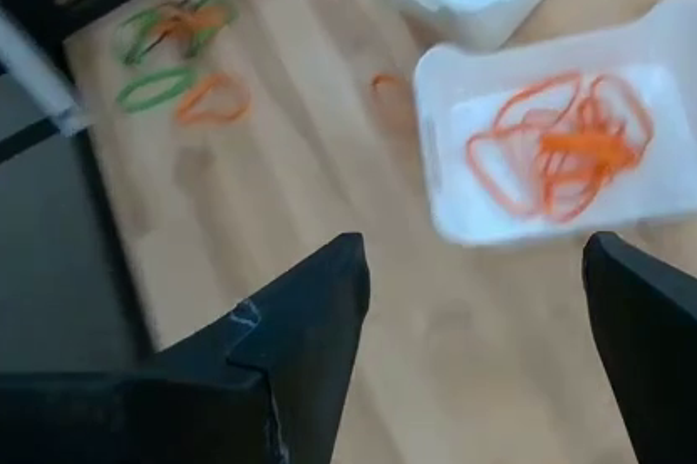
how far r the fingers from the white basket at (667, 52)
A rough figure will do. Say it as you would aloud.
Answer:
thirty-seven centimetres
